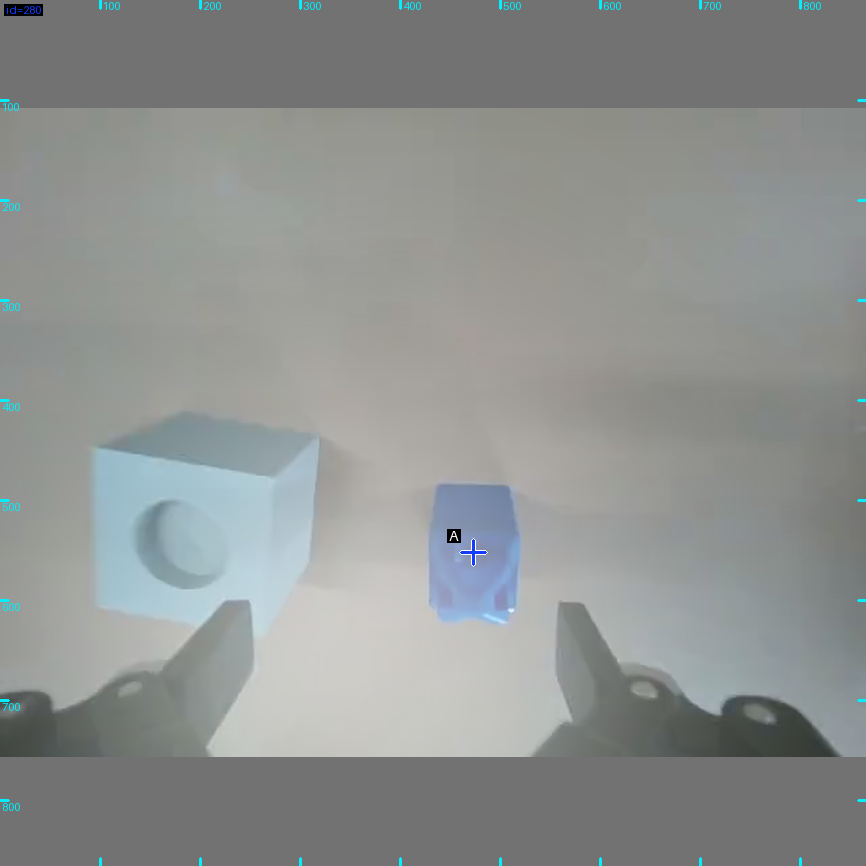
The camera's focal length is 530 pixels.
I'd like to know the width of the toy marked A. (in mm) 45
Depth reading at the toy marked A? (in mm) 256
